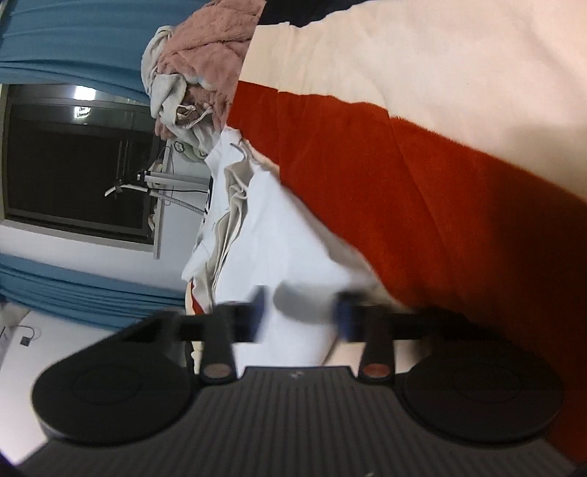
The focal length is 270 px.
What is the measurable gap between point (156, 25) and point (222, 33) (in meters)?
0.70

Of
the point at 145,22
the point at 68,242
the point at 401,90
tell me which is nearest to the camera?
the point at 401,90

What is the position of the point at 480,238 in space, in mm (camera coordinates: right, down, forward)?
(66, 4, 83)

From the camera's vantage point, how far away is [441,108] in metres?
0.10

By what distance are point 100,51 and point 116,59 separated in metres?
0.13

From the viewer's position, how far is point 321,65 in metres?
0.22

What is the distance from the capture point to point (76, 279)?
146.3 centimetres

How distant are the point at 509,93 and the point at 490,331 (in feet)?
0.29

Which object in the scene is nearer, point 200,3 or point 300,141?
point 300,141

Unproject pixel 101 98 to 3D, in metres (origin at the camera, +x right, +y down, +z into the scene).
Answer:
(-1.238, -0.812, 1.238)

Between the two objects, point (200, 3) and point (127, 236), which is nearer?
point (200, 3)

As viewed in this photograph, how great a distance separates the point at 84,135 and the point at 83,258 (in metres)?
0.86

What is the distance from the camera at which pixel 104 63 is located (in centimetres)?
101.5

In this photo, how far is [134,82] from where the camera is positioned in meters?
1.14

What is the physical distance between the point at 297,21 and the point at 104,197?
1799mm

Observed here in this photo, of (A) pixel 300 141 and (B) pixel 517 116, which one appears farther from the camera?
(A) pixel 300 141

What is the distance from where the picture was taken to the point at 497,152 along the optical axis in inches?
3.09

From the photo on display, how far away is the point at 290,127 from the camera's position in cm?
24.6

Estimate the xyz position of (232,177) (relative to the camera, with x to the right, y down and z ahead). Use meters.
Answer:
(-0.077, -0.058, 0.305)

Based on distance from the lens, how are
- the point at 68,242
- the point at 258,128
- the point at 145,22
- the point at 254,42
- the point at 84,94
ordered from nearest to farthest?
the point at 258,128 → the point at 254,42 → the point at 145,22 → the point at 84,94 → the point at 68,242

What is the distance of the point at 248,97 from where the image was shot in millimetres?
411

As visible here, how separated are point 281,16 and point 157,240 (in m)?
1.66

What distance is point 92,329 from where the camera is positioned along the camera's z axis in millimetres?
1569
